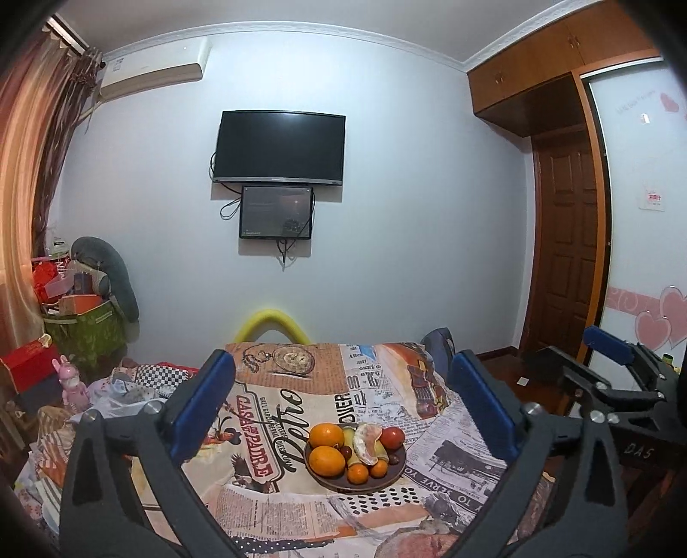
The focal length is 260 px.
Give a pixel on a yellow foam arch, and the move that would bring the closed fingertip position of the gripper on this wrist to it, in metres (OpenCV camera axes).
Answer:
[275, 326], offset (-0.409, 0.255, 1.373)

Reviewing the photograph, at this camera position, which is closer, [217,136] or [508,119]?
[217,136]

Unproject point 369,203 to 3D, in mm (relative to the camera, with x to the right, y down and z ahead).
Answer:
(155, -445, 1558)

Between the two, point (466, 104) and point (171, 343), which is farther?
point (466, 104)

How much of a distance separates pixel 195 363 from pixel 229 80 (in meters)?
1.825

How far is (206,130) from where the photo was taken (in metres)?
1.243

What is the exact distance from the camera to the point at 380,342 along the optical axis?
5.635 feet

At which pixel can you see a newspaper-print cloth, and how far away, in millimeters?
(266, 429), 499 millimeters

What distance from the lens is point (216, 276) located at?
139.7cm

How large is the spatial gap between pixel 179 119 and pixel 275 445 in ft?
5.708

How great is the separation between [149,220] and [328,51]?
5.271ft

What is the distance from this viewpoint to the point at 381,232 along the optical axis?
1.603m

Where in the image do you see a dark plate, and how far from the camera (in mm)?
(365, 487), 339 mm

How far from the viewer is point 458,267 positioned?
5.868 feet

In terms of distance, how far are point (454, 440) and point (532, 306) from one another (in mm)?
2016

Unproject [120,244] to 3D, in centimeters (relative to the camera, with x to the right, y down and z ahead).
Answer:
(-138.9, -20.4, 119.3)

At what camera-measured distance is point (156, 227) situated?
49.43 inches

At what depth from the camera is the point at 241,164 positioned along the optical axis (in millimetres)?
1271

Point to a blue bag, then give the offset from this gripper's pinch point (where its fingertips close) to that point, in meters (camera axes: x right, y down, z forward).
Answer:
(439, 343), offset (0.619, 0.397, 1.464)

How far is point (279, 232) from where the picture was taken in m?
1.378

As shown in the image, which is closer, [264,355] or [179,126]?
[264,355]

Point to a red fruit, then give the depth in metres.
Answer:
(393,437), 0.438 metres

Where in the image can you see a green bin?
[86,335]
